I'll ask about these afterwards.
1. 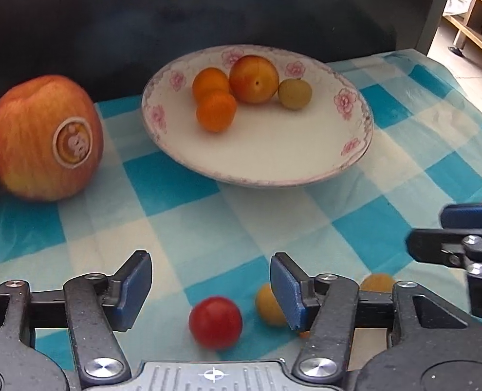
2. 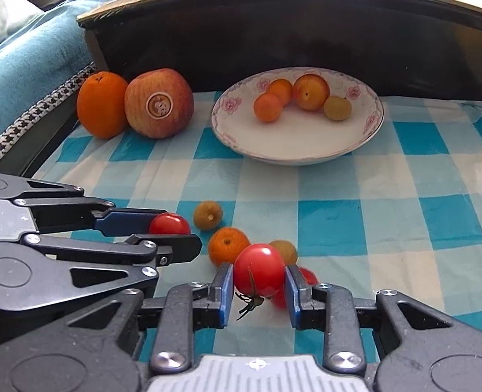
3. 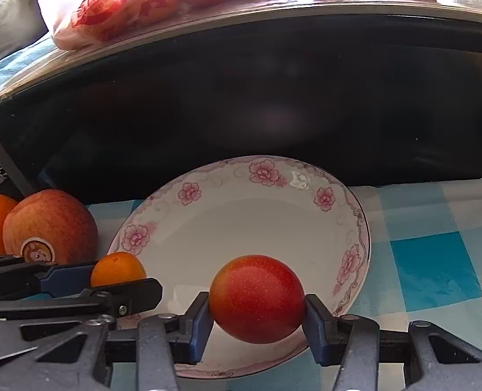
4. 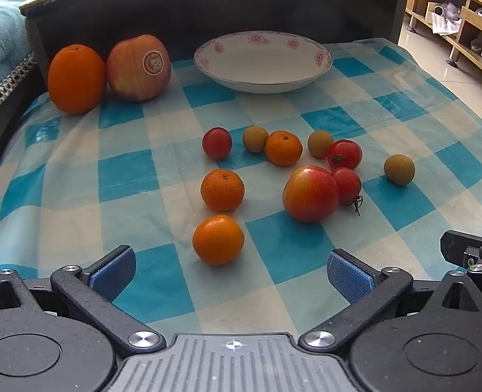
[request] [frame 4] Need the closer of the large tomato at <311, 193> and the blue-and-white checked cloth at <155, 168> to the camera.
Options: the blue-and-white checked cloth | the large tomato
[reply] the large tomato
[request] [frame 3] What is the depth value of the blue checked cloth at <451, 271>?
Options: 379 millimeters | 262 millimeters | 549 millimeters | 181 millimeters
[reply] 181 millimeters
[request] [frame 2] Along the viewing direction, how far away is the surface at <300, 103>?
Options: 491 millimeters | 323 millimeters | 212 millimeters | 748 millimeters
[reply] 323 millimeters
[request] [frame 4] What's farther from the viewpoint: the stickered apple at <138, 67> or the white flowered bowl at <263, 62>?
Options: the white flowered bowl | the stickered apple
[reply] the white flowered bowl
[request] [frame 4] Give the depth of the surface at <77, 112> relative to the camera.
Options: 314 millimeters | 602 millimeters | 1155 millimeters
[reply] 314 millimeters
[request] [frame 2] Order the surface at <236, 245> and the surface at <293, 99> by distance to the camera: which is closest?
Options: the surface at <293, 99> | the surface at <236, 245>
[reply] the surface at <236, 245>
